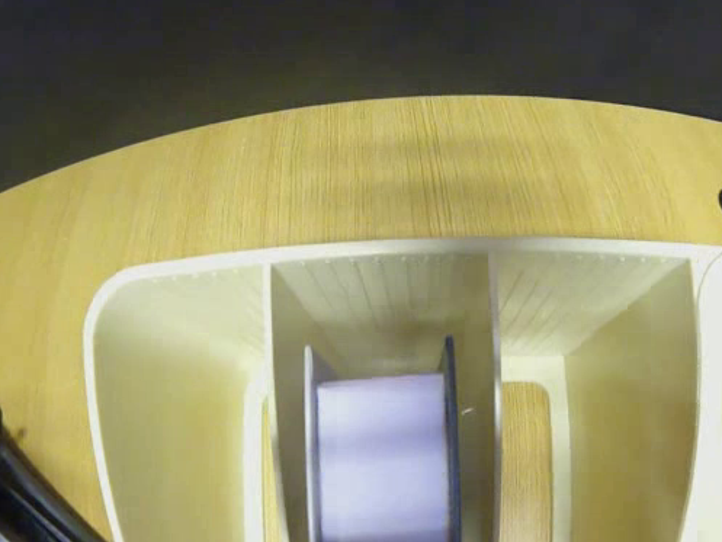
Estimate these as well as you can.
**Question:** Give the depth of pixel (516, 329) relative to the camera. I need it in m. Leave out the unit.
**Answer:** 0.240

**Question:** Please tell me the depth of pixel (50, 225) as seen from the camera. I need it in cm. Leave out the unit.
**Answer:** 47.1

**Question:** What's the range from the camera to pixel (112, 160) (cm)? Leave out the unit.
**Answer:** 49.2

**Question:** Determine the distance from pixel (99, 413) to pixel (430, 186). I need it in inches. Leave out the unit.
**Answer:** 12.7

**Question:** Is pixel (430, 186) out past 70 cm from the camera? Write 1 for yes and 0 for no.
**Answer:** 0

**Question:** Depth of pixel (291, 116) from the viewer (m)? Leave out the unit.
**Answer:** 0.463

